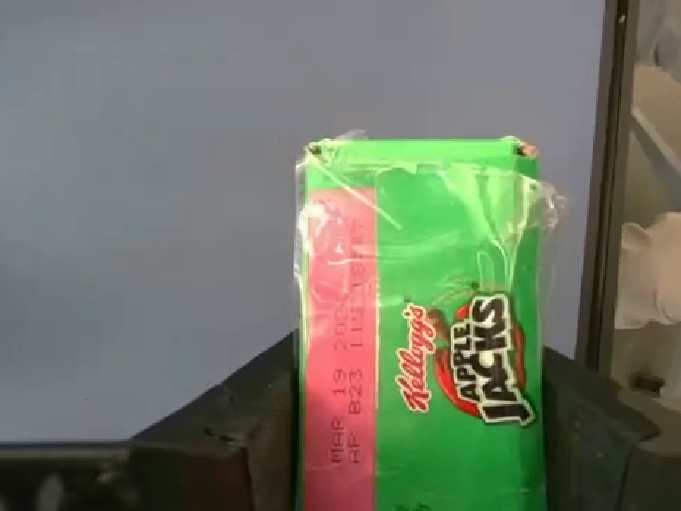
The green cereal box at (418, 316) is at a depth of 7.9 cm.
The distance from the camera to the point at (142, 350) comes out to 19.1 cm.
Out of the point at (274, 125) and the point at (50, 472), closest to the camera is the point at (50, 472).
Comparing the point at (101, 106) with the point at (438, 289), the nearer to the camera is the point at (438, 289).
Comparing the point at (195, 201) with the point at (394, 387), the nearer to the camera is the point at (394, 387).
A string stretched from the point at (101, 106) to the green cereal box at (418, 316) would measure 18.1 cm.
